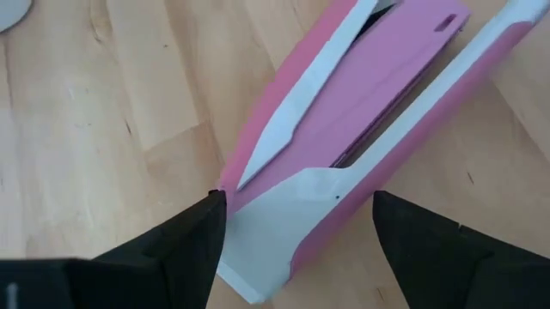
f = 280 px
### State the gripper-frame displacement from the fingertips to the stapler at <298, 181>.
Left by 0.2 cm, then up by 1.0 cm, then forward by 0.1 cm.

